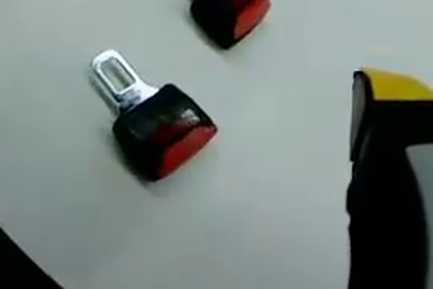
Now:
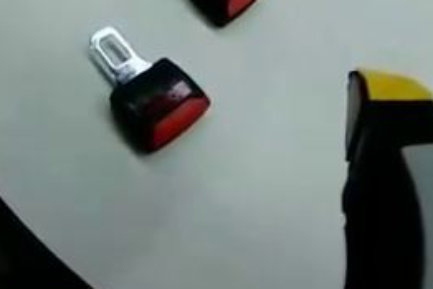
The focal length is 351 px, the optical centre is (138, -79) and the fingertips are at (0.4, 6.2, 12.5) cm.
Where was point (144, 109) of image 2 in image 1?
[150, 138]
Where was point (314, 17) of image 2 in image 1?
[318, 37]
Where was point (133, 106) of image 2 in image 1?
[137, 134]
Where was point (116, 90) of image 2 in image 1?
[120, 117]
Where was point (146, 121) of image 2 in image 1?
[151, 149]
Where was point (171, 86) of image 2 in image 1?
[177, 114]
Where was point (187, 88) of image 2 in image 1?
[195, 116]
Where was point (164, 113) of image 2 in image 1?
[171, 141]
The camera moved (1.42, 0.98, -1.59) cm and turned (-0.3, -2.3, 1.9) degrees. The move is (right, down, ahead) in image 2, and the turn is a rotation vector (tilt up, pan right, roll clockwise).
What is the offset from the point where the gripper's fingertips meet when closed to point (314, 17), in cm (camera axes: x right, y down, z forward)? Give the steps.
Match in image 1: (318, 37)
Lens distortion: too large to triangulate
Depth by eye ≈ 26.5 cm
Right of the camera ≈ 15.1 cm
Down from the camera ≈ 8.2 cm
Offset = (right, down, depth) − fingertips = (15.1, 8.2, 26.5) − (0.4, 6.2, 12.5) = (14.7, 2.0, 14.0) cm
Between the fingers? no
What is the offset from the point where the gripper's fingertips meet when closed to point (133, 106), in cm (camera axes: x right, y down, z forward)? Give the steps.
Match in image 1: (137, 134)
Lens distortion: too large to triangulate
Depth by eye ≈ 18.2 cm
Right of the camera ≈ -0.3 cm
Down from the camera ≈ 10.7 cm
Offset = (right, down, depth) − fingertips = (-0.3, 10.7, 18.2) − (0.4, 6.2, 12.5) = (-0.7, 4.5, 5.7) cm
Between the fingers? no
